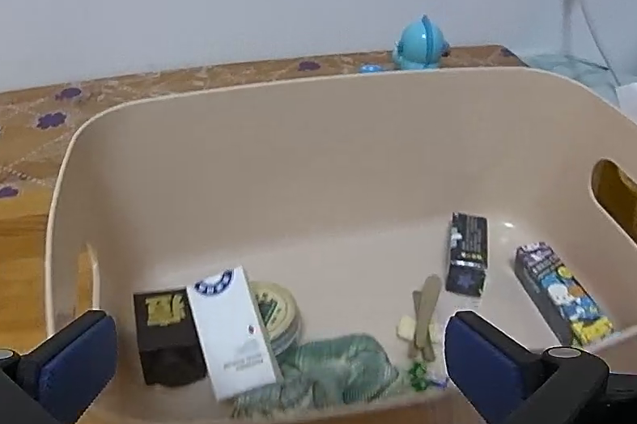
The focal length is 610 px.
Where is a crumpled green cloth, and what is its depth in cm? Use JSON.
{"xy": [333, 375], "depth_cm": 23.9}
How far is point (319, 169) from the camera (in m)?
0.358
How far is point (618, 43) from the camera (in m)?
0.756
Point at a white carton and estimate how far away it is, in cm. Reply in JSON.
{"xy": [232, 334], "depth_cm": 27.5}
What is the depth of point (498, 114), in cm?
36.5
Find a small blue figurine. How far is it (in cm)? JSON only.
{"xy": [420, 44], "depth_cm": 56.9}
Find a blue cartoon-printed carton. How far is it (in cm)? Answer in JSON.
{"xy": [564, 306], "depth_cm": 31.2}
